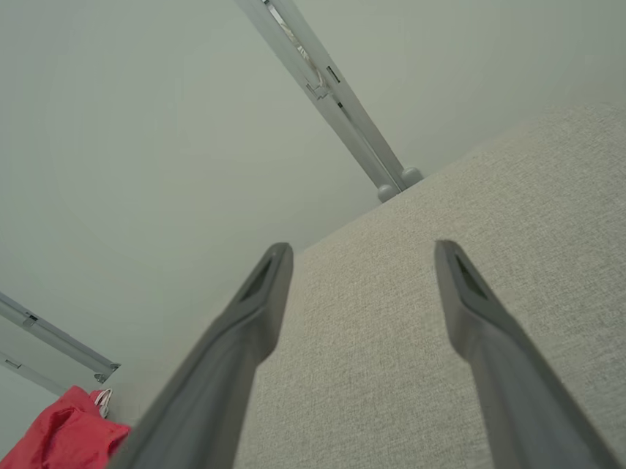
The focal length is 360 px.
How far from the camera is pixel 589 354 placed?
0.17 meters

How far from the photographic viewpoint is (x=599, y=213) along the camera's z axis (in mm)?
225

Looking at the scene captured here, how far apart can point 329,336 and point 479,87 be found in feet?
1.82

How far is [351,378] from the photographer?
272 millimetres

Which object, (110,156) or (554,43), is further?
(110,156)

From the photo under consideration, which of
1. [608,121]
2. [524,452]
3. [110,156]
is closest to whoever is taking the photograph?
[524,452]

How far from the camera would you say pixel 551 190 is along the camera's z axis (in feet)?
0.87

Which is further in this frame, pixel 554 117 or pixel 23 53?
pixel 23 53

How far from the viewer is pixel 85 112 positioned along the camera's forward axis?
0.68m

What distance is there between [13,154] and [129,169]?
0.22 m

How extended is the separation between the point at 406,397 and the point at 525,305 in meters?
0.10

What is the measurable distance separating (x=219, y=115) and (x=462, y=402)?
2.060ft

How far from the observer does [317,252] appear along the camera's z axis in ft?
1.49

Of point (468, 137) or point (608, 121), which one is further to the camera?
point (468, 137)

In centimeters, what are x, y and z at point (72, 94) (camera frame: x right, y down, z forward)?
(-42.9, -25.1, 66.6)

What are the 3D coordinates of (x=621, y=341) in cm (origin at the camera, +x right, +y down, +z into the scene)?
(15.9, 5.6, 16.8)

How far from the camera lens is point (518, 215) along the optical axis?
0.27 meters

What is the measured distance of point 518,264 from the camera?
0.788 ft

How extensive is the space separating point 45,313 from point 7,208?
0.32 m

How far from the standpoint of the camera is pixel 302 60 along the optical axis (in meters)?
0.61

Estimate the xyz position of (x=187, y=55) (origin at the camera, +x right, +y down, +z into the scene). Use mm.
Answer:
(-213, -305, 624)

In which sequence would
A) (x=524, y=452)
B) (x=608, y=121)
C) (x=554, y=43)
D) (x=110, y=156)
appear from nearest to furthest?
(x=524, y=452)
(x=608, y=121)
(x=554, y=43)
(x=110, y=156)

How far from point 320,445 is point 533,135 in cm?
33.4
